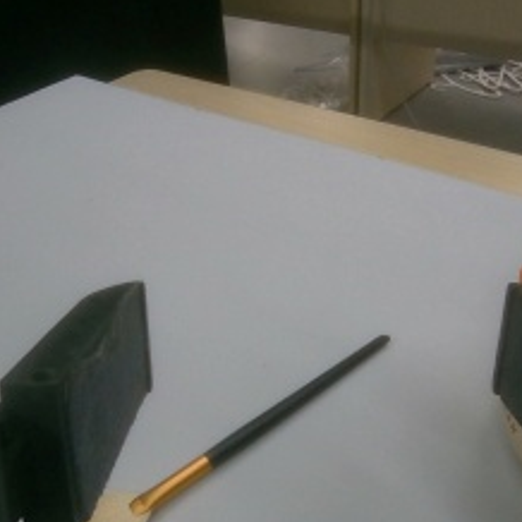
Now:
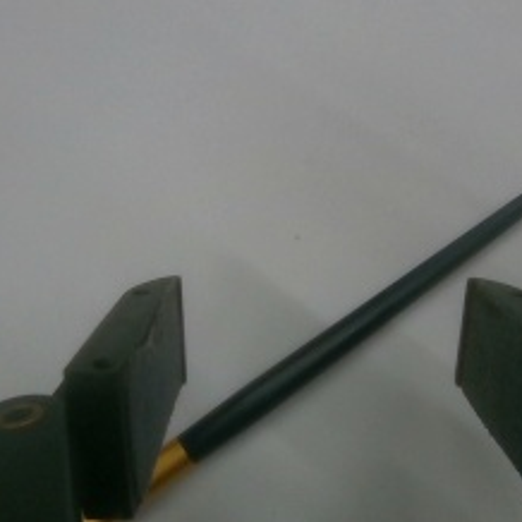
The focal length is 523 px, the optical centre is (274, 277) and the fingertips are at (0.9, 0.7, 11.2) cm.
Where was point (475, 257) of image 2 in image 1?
[357, 366]
